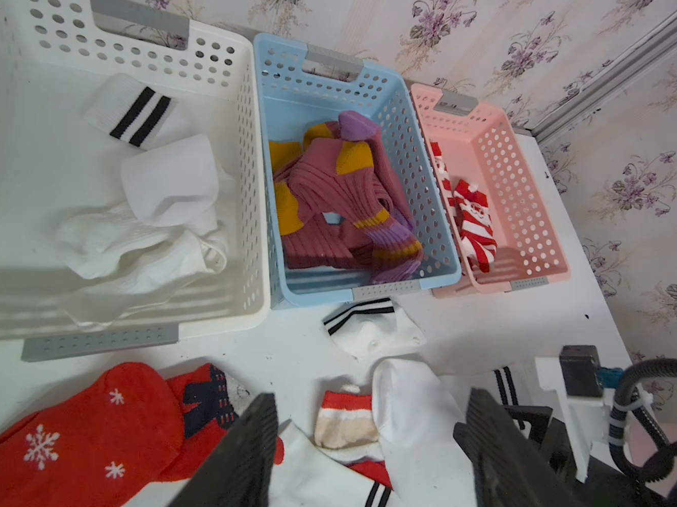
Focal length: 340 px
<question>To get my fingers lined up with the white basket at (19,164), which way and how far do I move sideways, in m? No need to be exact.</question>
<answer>Just about 0.31 m left.</answer>
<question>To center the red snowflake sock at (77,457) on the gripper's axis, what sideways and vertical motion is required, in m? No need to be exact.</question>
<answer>It's 0.20 m left and 0.15 m down.</answer>
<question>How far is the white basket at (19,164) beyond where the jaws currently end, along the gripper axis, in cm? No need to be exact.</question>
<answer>23 cm forward.</answer>
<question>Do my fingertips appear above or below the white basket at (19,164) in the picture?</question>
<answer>In the picture, the fingertips are below the white basket at (19,164).</answer>
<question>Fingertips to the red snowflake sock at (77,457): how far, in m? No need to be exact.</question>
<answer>Looks like 0.26 m.</answer>
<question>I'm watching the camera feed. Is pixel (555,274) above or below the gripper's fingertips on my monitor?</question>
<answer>In the shot, pixel (555,274) is above the gripper's fingertips.</answer>
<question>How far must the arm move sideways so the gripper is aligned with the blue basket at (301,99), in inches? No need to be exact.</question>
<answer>4 in left.</answer>
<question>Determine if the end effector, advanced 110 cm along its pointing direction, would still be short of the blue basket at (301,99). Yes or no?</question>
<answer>No.</answer>
